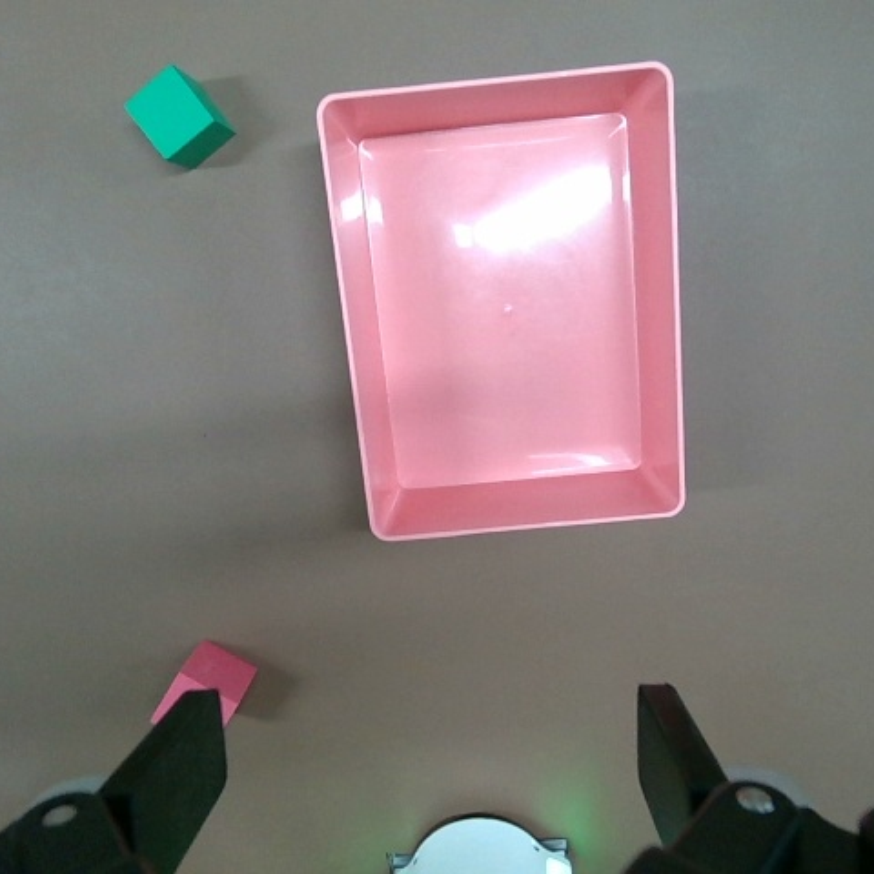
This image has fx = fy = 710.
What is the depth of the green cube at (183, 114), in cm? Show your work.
True size: about 5.7 cm
Opposite edges: (150, 141), (208, 95)
Apparent size = sqrt((208 - 150)^2 + (141 - 95)^2) = 74 px
Depth = focal length * true size / apparent size = 710 * 5.7 / 74 = 54.7 cm
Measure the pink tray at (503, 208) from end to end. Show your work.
True size: about 32.2 cm
Opposite edges: (493, 80), (532, 527)
Apparent size = sqrt((532 - 493)^2 + (527 - 80)^2) = 449 px
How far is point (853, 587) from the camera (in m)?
0.658
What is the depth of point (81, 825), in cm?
10.1
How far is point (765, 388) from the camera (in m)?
0.614
